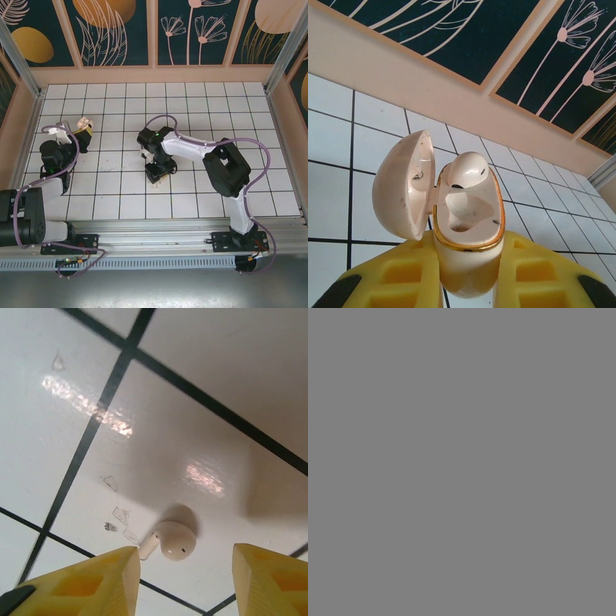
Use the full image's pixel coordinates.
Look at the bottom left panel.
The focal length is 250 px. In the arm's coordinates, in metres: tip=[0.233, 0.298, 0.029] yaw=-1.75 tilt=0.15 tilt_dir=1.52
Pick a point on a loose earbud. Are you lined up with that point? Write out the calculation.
Loose earbud: at (178, 540)
Where the gripper would land: (189, 532)
Error right in the picture ≈ -0.005 m
Error up in the picture ≈ -0.003 m
Picture right, in the arm's axes = (cos(yaw), sin(yaw)) = (cos(-1.75), sin(-1.75)) = (-0.178, -0.984)
Picture up, in the arm's axes = (-sin(yaw), cos(yaw)) = (0.984, -0.178)
Move = error right * picture right + error up * picture up = -0.005 * (-0.178, -0.984) + (-0.003) * (0.984, -0.178) = (-0.002, 0.005) m
Goal = tip + move = (0.233, 0.298) + (-0.002, 0.005) = (0.231, 0.303) m
Length of the move = sqrt((-0.002)^2 + 0.005^2) = 0.005 m
Lined up (within 0.02 m)? 0.005 < 0.02, so yes
